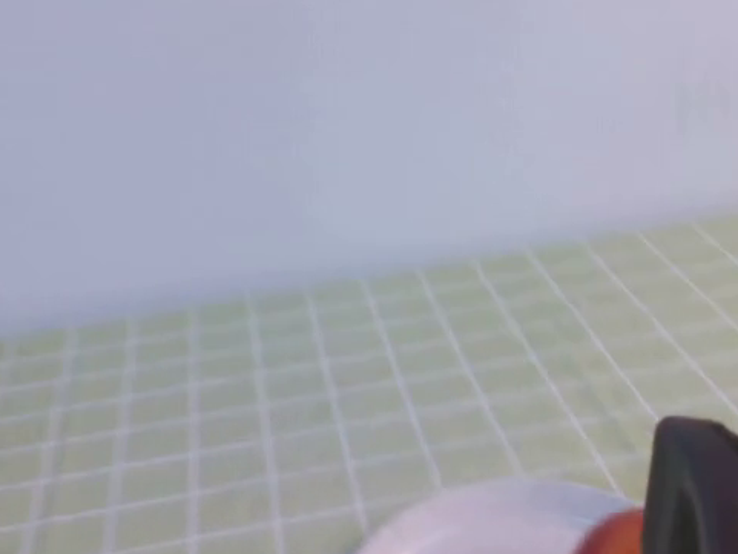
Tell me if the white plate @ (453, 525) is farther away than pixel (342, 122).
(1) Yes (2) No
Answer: 2
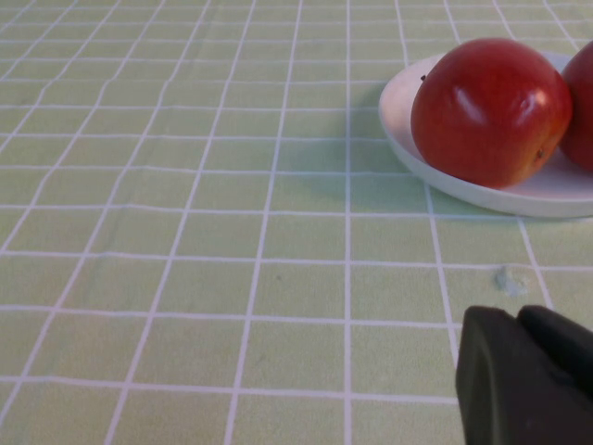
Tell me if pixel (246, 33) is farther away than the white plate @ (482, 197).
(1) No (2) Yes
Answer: 2
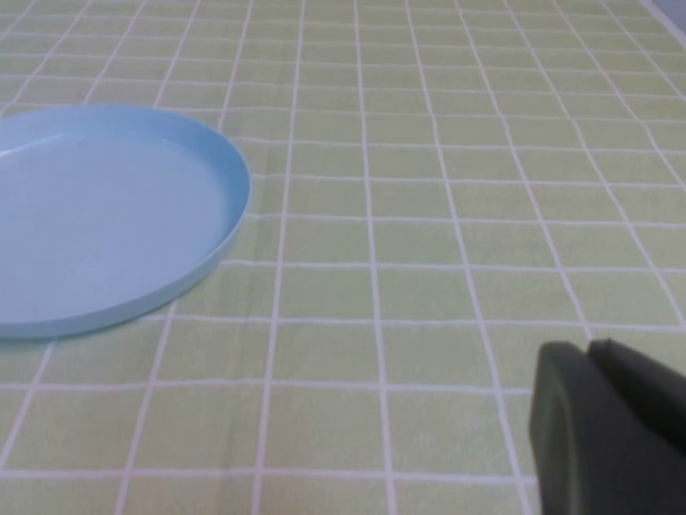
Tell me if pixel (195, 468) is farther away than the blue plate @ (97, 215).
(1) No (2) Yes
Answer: 1
